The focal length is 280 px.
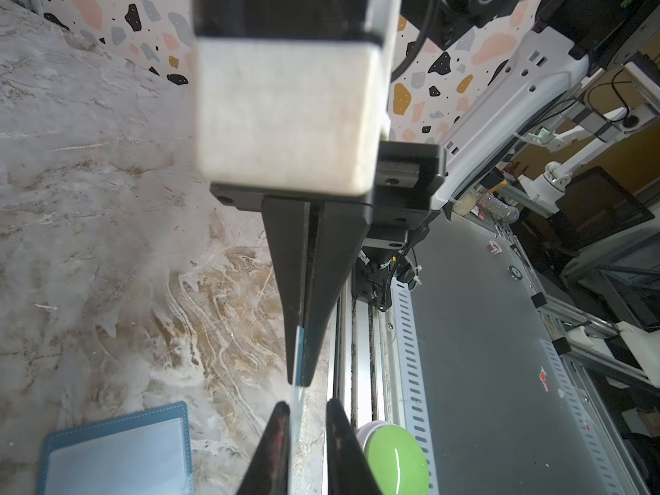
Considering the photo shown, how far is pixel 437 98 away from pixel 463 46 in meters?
0.091

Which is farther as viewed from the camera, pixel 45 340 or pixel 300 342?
pixel 45 340

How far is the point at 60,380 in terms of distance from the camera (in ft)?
0.729

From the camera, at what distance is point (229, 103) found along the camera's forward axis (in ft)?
0.157

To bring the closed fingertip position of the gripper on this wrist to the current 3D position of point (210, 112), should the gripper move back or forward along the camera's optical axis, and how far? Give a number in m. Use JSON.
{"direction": "back", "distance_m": 0.043}

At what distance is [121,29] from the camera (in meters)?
0.570

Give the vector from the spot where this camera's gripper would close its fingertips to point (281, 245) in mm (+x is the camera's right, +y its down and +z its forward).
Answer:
(-12, -56, 25)

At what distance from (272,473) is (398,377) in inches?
14.54

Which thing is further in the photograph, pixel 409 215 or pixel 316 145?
pixel 409 215

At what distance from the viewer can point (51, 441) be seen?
0.196m

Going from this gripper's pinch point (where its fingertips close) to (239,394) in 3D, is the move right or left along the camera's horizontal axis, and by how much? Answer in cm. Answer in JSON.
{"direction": "left", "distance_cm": 8.8}

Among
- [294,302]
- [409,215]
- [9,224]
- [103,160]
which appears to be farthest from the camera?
[103,160]

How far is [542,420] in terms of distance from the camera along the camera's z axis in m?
0.481

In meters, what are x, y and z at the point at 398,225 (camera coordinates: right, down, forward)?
(0.039, -0.011, 0.165)

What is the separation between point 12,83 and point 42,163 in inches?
6.49

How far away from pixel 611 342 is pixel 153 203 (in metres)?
1.086

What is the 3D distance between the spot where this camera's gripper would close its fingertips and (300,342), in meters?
0.034

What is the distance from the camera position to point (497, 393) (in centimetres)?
46.8

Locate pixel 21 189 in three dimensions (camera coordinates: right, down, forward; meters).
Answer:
(-0.361, -0.064, 0.300)

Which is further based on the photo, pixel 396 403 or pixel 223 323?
pixel 396 403

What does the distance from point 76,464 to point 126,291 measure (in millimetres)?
150

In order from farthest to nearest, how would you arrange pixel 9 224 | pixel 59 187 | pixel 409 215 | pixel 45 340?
pixel 59 187
pixel 9 224
pixel 45 340
pixel 409 215

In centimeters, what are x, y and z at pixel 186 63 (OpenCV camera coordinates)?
(-31.9, -37.9, 60.9)

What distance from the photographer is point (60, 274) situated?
0.882ft

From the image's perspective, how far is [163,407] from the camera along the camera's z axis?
0.802 feet

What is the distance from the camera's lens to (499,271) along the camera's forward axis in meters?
0.723

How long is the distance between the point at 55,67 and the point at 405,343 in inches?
27.84
